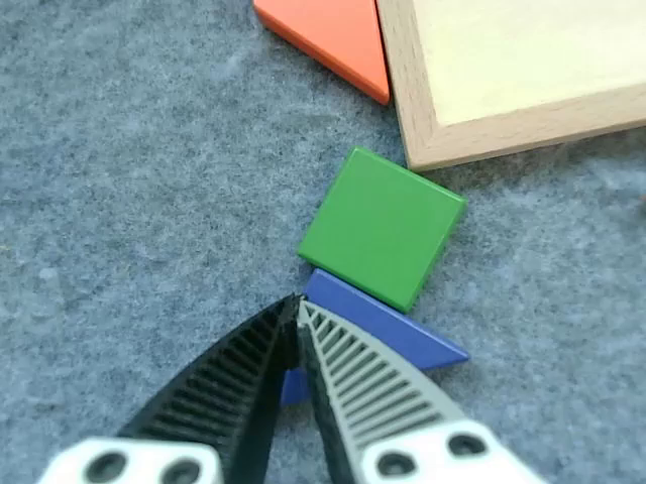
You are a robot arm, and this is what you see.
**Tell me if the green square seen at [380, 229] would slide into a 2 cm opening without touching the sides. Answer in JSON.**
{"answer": false}

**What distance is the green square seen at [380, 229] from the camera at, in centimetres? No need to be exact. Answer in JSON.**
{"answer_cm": 13}

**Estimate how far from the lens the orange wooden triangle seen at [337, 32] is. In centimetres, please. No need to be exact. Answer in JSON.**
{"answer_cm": 13}

